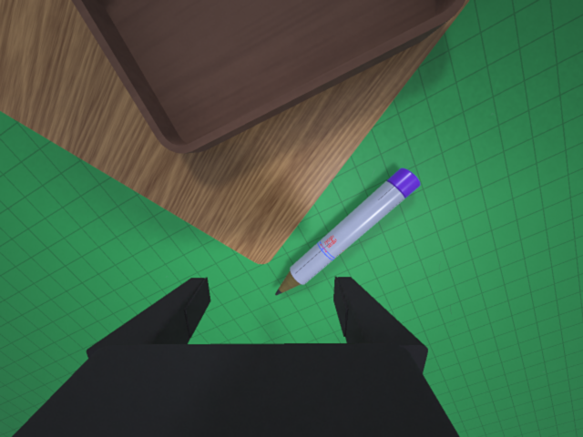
Q: What distance separates the marker at pixel column 351, row 228 from the camera? Answer in a sentence.
A: The marker at pixel column 351, row 228 appears at a camera distance of 5.5 inches.
Q: Checking: how far is point column 439, row 106 from my camera right now? Answer in a sentence.
A: In camera coordinates, point column 439, row 106 has a depth of 5.1 inches.
Q: From where the camera is, is point column 23, row 276 the more distant one compared to point column 105, row 37? Write 1 for yes and 0 for no.
A: 1
Q: How far apart are point column 542, row 342 and the marker at pixel column 351, row 228 in real space, point to point? Answer in a sentence.
A: The estimated distance from the marker at pixel column 351, row 228 to point column 542, row 342 is 8.7 inches.
Q: In three-dimensional space, how far apart are point column 439, row 106 and point column 105, row 37? Answer in a sentence.
A: Measured point to point, point column 439, row 106 and point column 105, row 37 are 7.2 inches apart.
Q: distance from camera to point column 547, row 173? Answer in a sentence.
A: The distance between the lens and point column 547, row 173 is 5.6 inches.
Q: How far is point column 546, row 15 from where the picture was taken? Answer in a sentence.
A: The camera is separated from point column 546, row 15 by 4.5 inches.
Q: What depth does the camera see point column 379, row 63 at? Answer in a sentence.
A: The depth of point column 379, row 63 is 4.8 inches.
